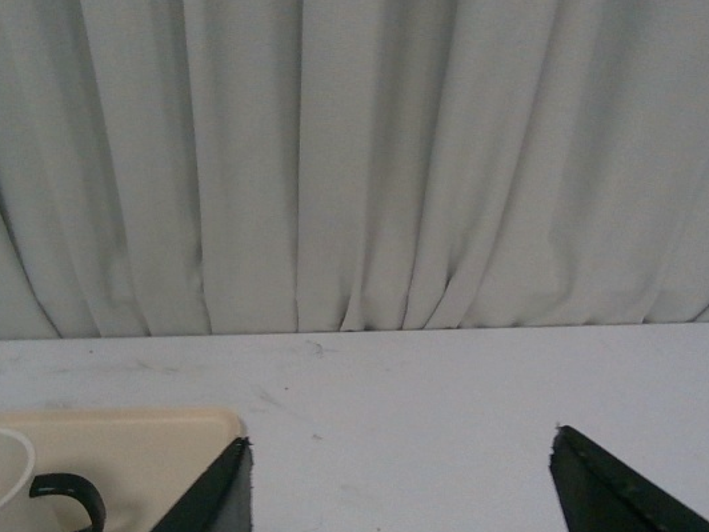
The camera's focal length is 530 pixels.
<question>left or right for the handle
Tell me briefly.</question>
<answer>The side of the gripper that the handle is on is the left.</answer>
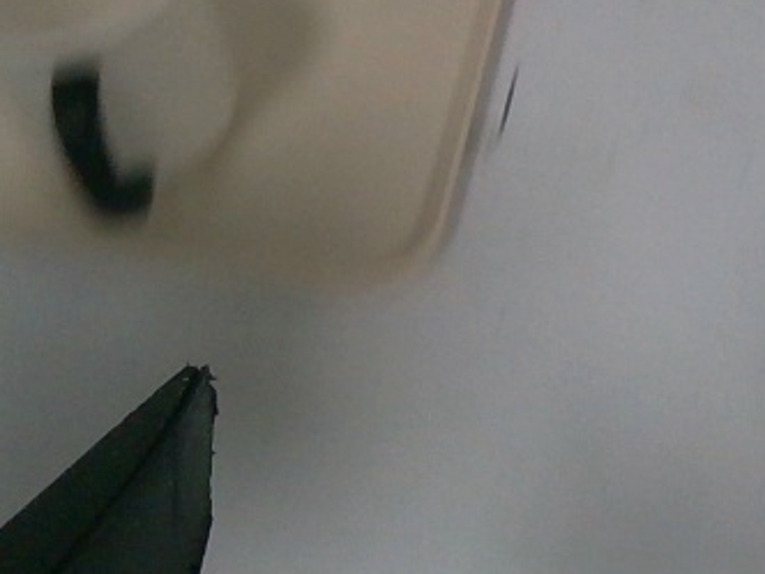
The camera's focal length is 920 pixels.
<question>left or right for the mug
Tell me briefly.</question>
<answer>The side of the gripper that the mug is on is the left.</answer>
